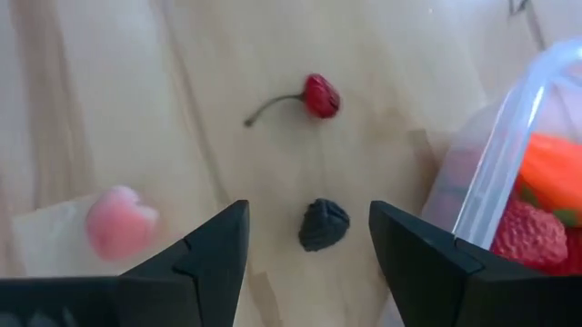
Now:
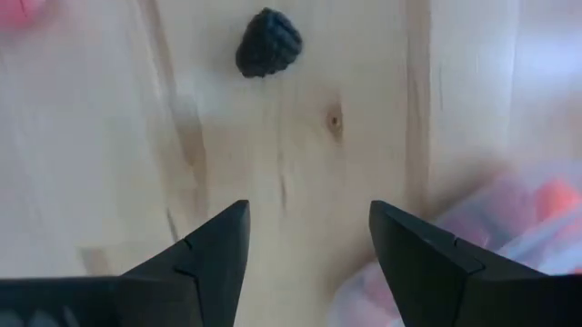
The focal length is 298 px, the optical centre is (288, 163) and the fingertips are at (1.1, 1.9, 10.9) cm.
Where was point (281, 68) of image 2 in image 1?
[333, 243]
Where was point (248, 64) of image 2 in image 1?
[307, 242]
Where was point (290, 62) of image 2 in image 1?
[340, 237]
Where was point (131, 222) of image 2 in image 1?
out of view
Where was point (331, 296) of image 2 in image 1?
out of view
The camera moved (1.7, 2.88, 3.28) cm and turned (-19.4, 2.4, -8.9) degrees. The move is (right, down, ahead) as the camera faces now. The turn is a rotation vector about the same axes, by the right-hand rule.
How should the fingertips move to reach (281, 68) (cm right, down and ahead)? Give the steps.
In image 1: (333, 243)
Lens distortion: small
With the camera's turn undone = (333, 243) rotated by (19.4, -2.4, 8.9) degrees = (314, 145)
Parallax in y = 145 - 68 = 77 px
Pixels from centre = 145 - 163 = -18 px
Depth = (focal length * move down - pixels from centre * move ahead) / parallax = (298 * 2.88 - (-18) * 3.28) / 77 = (858.24 - (-59.04)) / 77 = 917.28 / 77 = 11.9 cm
Right of the camera = (x - centre x) * depth / focal length = (281 - 288) * 11.9 / 298 = -0.3 cm
Down from the camera = (y - centre y) * depth / focal length = (68 - 163) * 11.9 / 298 = -3.8 cm
From the fingertips = (right, down, depth) - fingertips = (-0.3, -3.8, 11.9) - (1.1, 1.9, 10.9) = (-1.4, -5.7, 1.0) cm
Between the fingers? no
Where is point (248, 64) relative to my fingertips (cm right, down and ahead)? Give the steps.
In image 1: (307, 242)
Lens distortion: small
With the camera's turn undone = (307, 242) rotated by (19.4, -2.4, 8.9) degrees = (290, 141)
Parallax in y = 141 - 64 = 77 px
Pixels from centre = 141 - 163 = -22 px
Depth = (focal length * move down - pixels from centre * move ahead) / parallax = (298 * 2.88 - (-22) * 3.28) / 77 = (858.24 - (-72.16)) / 77 = 930.4 / 77 = 12.1 cm
Right of the camera = (x - centre x) * depth / focal length = (248 - 288) * 12.1 / 298 = -1.6 cm
Down from the camera = (y - centre y) * depth / focal length = (64 - 163) * 12.1 / 298 = -4.0 cm
From the fingertips = (right, down, depth) - fingertips = (-1.6, -4.0, 12.1) - (1.1, 1.9, 10.9) = (-2.7, -5.9, 1.2) cm
Between the fingers? no
